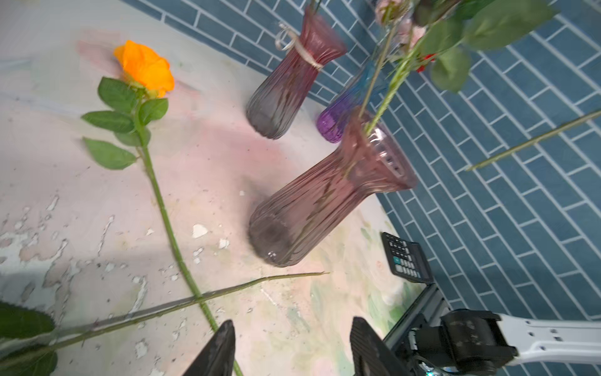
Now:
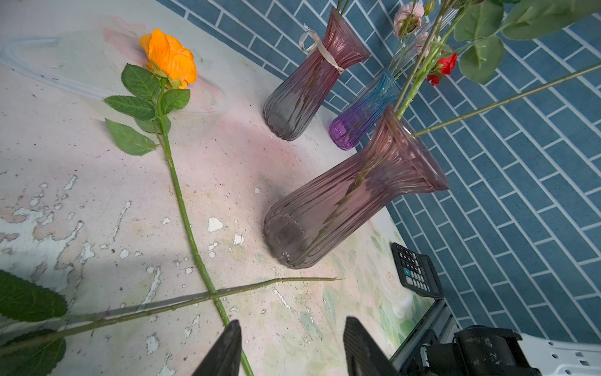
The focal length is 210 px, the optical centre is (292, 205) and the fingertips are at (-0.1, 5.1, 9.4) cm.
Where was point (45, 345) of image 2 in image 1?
[38, 358]
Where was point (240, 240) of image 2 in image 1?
[225, 244]
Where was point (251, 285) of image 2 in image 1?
[237, 286]
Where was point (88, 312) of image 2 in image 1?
[78, 324]
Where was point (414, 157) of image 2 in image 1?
[378, 159]
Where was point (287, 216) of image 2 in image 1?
[272, 216]
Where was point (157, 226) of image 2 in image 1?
[141, 237]
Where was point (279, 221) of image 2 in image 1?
[263, 222]
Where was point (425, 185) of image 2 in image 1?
[391, 185]
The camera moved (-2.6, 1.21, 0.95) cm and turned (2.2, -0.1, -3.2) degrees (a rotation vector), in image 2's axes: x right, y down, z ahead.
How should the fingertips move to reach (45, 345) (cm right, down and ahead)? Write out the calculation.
Match in image 1: (38, 358)
Lens distortion: small
With the camera's turn undone = (38, 358) rotated by (-2.2, 0.1, 3.2) degrees = (23, 355)
Shift in x = 23 - 45 = -22 px
Pixels from centre = 23 - 292 = -269 px
Depth = (focal length * move right - pixels from centre * move ahead) / shift = (210 * (-2.6) - (-269) * 0.95) / (-22) = (-546 - (-255.55)) / (-22) = -290.45 / (-22) = 13.2 cm
Right of the camera ≈ -15.7 cm
Down from the camera ≈ 8.2 cm
From the fingertips = (right, down, depth) - fingertips = (-15.7, 8.2, 13.2) - (-0.1, 5.1, 9.4) = (-15.6, 3.1, 3.8) cm
Between the fingers? no
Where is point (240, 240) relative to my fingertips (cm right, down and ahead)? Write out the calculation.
Match in image 1: (225, 244)
Lens distortion: small
With the camera's turn undone = (225, 244) rotated by (-2.2, 0.1, 3.2) degrees = (223, 249)
Shift in x = 223 - 240 = -17 px
Pixels from centre = 223 - 292 = -69 px
Depth = (focal length * move right - pixels from centre * move ahead) / shift = (210 * (-2.6) - (-69) * 0.95) / (-17) = (-546 - (-65.55)) / (-17) = -480.45 / (-17) = 28.3 cm
Right of the camera ≈ -7.0 cm
Down from the camera ≈ 4.4 cm
From the fingertips = (right, down, depth) - fingertips = (-7.0, 4.4, 28.3) - (-0.1, 5.1, 9.4) = (-6.9, -0.7, 18.9) cm
Between the fingers? no
